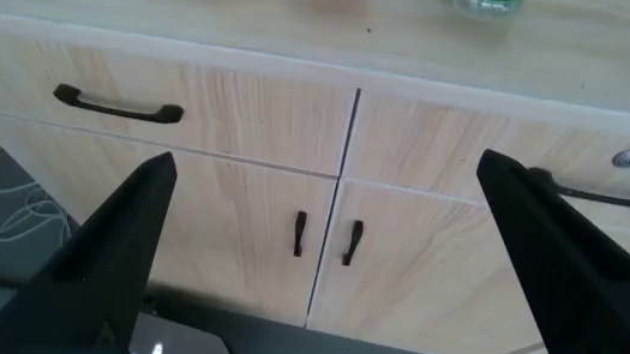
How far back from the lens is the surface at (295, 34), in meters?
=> About 0.328 metres.
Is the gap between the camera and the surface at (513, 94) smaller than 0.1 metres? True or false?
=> false
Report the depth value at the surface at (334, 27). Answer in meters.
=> Around 0.335 metres.
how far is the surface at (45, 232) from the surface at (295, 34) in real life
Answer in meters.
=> Roughly 1.259 metres in a straight line.
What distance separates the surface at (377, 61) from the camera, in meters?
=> 0.322 metres.
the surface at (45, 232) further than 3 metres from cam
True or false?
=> false
